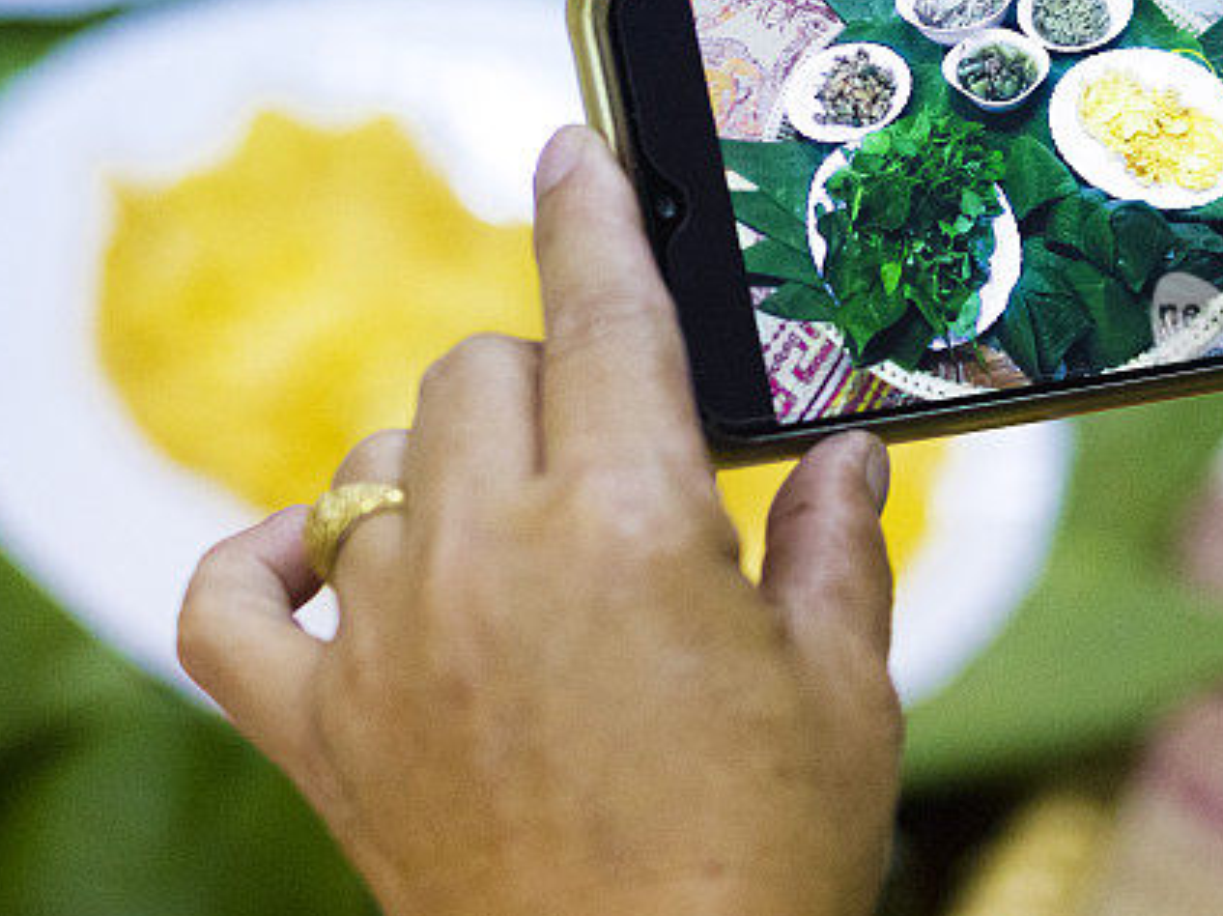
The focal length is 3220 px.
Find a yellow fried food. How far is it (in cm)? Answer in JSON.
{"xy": [328, 311], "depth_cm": 74.4}
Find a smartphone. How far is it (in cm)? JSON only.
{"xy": [1059, 149], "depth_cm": 52.1}
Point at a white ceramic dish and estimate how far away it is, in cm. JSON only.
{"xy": [181, 120], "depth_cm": 76.9}
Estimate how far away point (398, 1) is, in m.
0.799
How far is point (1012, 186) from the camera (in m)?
0.518
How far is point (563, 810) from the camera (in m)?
0.420
